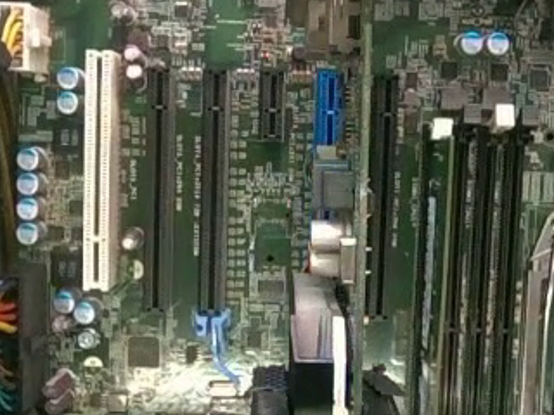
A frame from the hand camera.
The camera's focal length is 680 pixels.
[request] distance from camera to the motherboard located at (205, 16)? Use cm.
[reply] That's 24.8 centimeters.
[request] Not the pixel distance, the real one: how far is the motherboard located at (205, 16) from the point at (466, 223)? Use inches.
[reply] roughly 4.9 inches
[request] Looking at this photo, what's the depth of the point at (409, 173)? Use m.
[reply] Roughly 0.252 meters from the viewpoint.
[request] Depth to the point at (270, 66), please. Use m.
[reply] Maybe 0.249 meters.
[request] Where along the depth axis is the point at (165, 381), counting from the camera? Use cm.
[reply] The point at (165, 381) sits about 26.1 centimeters away.
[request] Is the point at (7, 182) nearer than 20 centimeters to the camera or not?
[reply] Nope.
